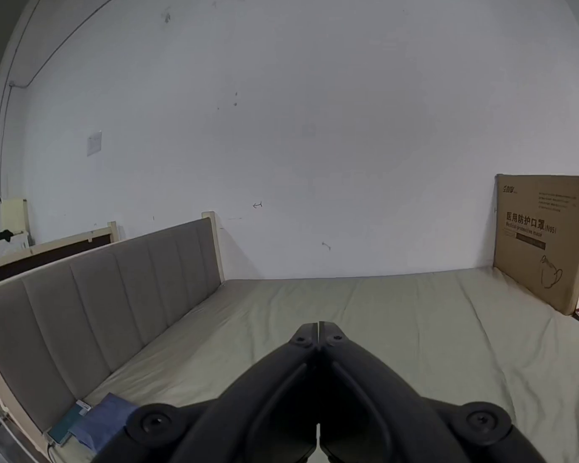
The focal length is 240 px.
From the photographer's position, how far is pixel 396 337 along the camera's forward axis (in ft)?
2.03

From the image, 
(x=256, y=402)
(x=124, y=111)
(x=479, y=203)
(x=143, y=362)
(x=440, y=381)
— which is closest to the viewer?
(x=256, y=402)

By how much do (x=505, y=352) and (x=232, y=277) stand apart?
4.179ft

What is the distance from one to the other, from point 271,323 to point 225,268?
60.6 centimetres

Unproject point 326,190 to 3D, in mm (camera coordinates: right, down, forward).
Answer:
(174, -193, 1110)

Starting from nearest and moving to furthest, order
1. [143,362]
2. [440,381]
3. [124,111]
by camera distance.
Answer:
[440,381] < [143,362] < [124,111]

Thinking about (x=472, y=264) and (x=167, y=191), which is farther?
(x=167, y=191)

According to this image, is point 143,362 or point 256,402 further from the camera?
point 143,362

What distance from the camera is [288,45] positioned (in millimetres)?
1002

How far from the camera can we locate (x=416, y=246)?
1.06 m

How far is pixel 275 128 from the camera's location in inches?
43.48

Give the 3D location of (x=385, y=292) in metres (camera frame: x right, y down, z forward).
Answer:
(0.394, 0.258, 0.919)

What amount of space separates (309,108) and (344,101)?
0.574 feet

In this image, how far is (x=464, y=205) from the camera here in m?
0.97

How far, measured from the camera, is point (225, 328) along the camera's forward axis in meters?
0.79

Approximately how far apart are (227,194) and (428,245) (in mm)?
1058

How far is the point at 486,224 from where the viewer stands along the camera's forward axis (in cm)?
95.1

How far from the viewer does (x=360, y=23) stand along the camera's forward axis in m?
0.89

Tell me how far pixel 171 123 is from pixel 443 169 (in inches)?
59.29

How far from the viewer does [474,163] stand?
913 millimetres

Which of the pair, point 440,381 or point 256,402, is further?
point 440,381

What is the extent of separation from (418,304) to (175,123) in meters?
1.53

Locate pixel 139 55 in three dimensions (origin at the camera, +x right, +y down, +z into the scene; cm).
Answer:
(-112.3, -123.8, 119.4)
